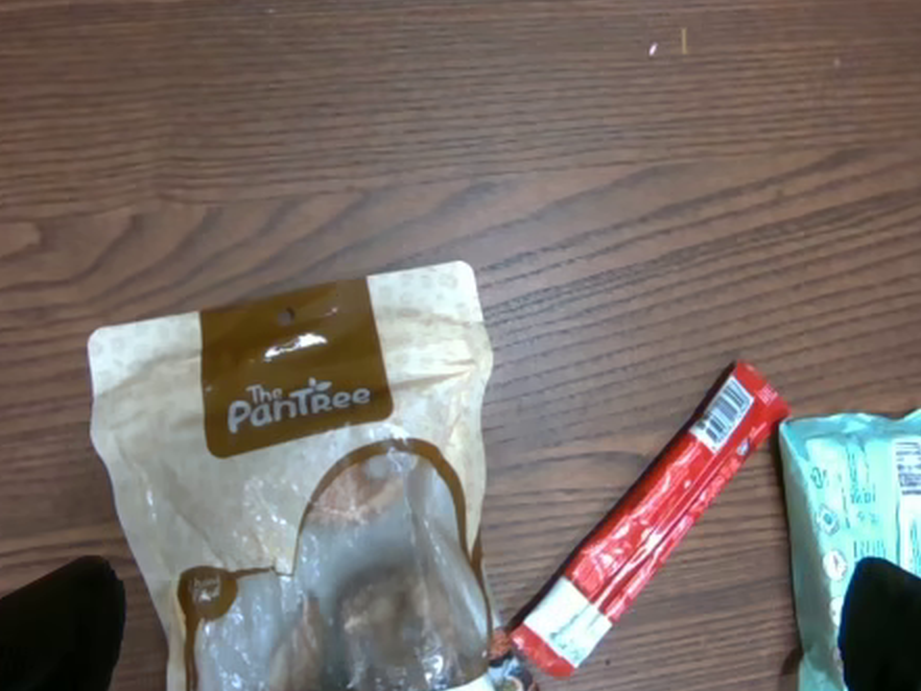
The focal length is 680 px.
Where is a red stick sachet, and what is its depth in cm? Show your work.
Location: (617, 562)
Opposite edges: (535, 660), (766, 380)
Size in pixels = √((766 - 535)² + (660 - 380)²) = 363 px
Physical size ≈ 15.8 cm
Depth = focal length · physical size / size in pixels = 680 · 15.8 / 363 = 29.6 cm
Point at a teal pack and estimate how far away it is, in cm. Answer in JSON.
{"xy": [867, 468], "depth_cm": 29.6}
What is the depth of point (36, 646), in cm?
7.4
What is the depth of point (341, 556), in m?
0.259
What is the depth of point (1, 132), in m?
0.272
